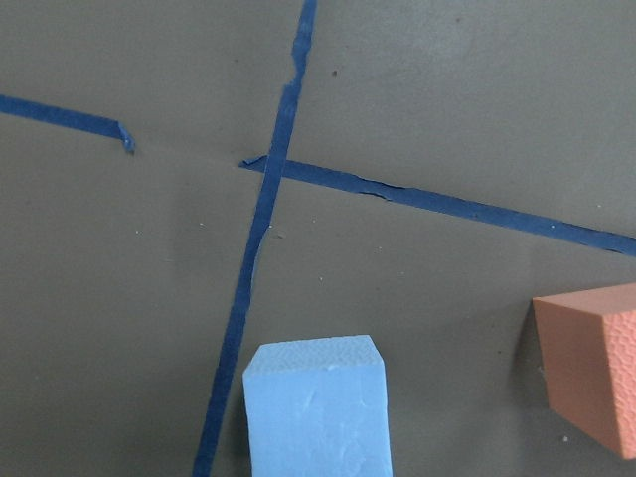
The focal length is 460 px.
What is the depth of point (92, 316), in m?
0.252
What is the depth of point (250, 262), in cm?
25.1
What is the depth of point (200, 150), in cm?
25.2
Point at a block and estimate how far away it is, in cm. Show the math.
Position in the image: (314, 392)
Opposite edges: (248, 416), (385, 405)
Apparent span = sqrt((385 - 248)^2 + (416 - 405)^2) = 137 px
True span: about 5.7 cm
Distance from the camera = focal length * true span / apparent span = 460 * 5.7 / 137 = 19.1 cm
